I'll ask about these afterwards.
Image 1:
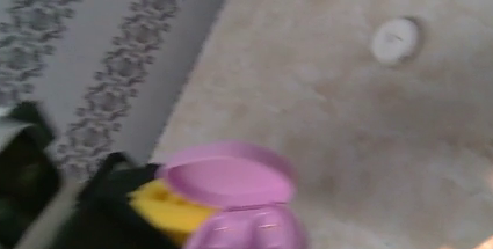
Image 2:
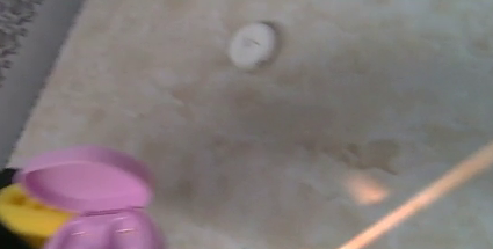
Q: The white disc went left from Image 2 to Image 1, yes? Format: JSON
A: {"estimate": "no"}
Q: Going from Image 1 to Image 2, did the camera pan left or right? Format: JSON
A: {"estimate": "right"}
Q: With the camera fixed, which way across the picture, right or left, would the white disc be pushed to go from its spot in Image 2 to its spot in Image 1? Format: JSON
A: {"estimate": "right"}
